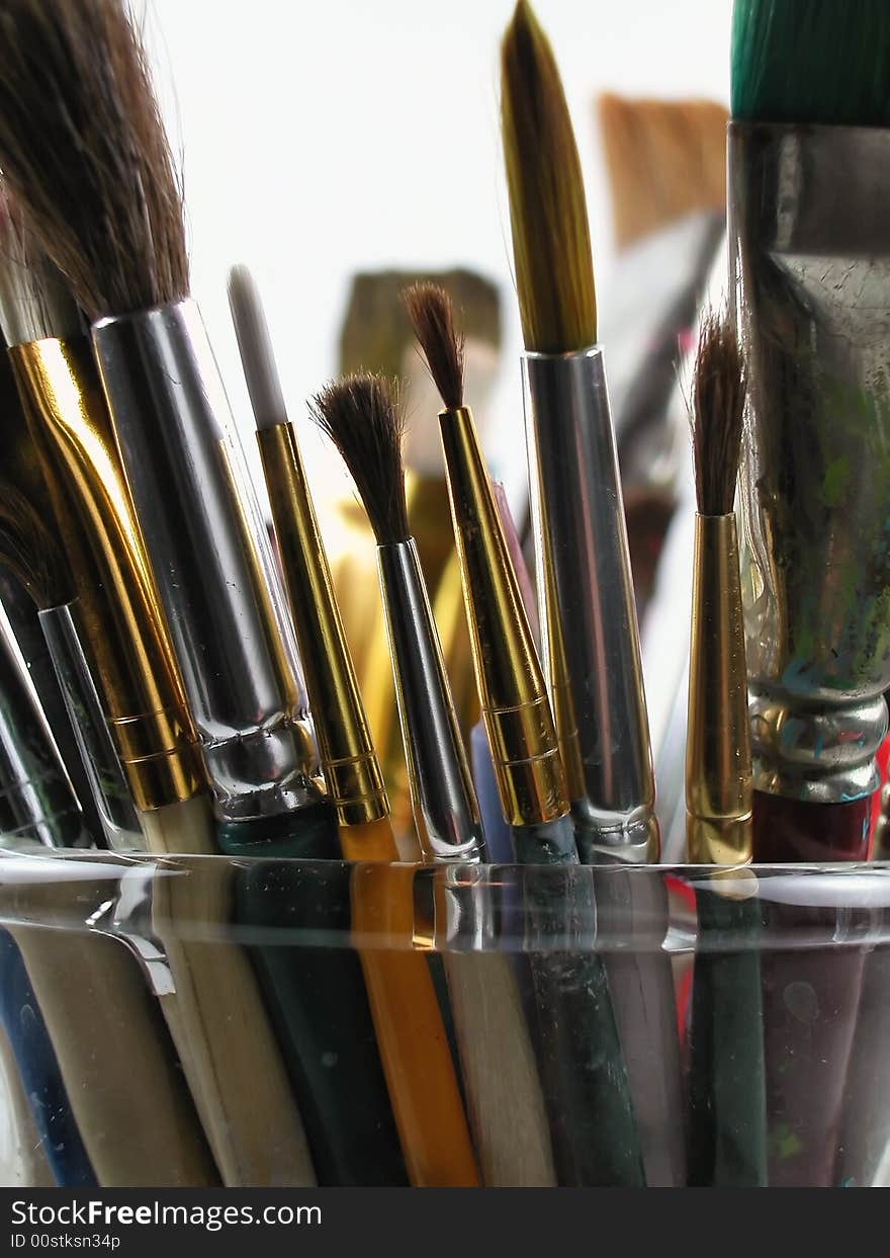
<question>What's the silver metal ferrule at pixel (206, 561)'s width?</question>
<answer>My estimate is 1.2 centimetres.</answer>
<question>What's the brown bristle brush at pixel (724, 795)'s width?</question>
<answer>My estimate is 0.6 centimetres.</answer>
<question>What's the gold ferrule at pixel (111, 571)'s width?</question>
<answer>My estimate is 0.8 centimetres.</answer>
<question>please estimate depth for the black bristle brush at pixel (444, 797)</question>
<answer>Approximately 18.0 centimetres.</answer>
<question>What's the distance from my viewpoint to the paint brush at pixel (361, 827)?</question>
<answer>It's 17.8 centimetres away.</answer>
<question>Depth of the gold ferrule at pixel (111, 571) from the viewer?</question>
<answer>Depth: 17.9 centimetres.</answer>
